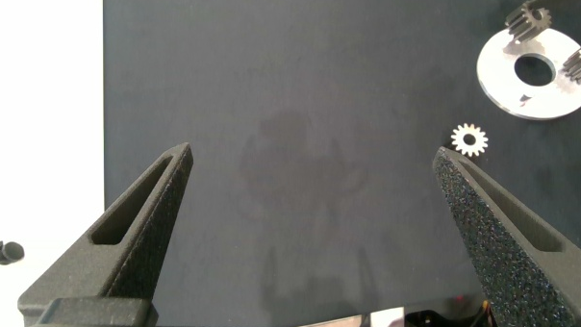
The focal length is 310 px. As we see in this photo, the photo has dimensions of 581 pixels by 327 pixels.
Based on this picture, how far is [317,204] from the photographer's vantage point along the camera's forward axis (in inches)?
15.58

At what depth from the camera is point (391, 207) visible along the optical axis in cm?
38.7

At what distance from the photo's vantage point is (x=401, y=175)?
0.40m

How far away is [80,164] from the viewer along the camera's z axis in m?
0.43

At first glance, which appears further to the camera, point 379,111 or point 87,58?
point 87,58

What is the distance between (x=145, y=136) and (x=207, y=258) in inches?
7.64

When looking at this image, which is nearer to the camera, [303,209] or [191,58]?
[303,209]

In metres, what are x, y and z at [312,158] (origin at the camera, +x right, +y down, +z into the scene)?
(0.028, -0.007, 0.413)

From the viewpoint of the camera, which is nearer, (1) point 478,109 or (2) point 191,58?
(1) point 478,109

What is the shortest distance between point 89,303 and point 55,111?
52.3 cm

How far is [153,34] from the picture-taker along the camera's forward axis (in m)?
0.49

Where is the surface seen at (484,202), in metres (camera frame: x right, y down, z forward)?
(0.058, 0.012, 0.093)

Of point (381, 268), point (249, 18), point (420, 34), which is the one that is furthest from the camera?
point (249, 18)

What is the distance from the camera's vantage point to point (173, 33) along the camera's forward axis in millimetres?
485

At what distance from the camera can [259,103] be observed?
1.446 feet

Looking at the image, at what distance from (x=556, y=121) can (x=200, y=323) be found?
511mm

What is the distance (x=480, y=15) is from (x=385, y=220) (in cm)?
33.3

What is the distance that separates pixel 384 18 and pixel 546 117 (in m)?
0.25

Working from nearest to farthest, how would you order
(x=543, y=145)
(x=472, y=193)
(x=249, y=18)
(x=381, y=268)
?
1. (x=472, y=193)
2. (x=381, y=268)
3. (x=543, y=145)
4. (x=249, y=18)

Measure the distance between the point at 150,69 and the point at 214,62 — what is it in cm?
10.0

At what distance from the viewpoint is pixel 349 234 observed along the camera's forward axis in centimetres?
38.3

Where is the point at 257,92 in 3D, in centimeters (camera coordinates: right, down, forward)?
(-4.8, -10.1, 44.6)

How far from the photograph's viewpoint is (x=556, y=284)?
0.224 ft
